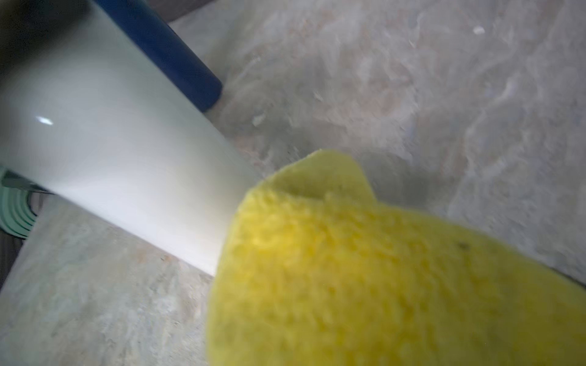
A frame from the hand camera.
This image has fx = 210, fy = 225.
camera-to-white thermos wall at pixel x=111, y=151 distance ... 7.4 cm
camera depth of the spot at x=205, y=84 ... 31.2 cm
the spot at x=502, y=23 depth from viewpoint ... 19.7 cm
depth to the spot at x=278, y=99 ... 27.8 cm
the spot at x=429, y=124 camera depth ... 19.1 cm
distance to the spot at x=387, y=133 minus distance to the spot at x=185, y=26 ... -27.6 cm
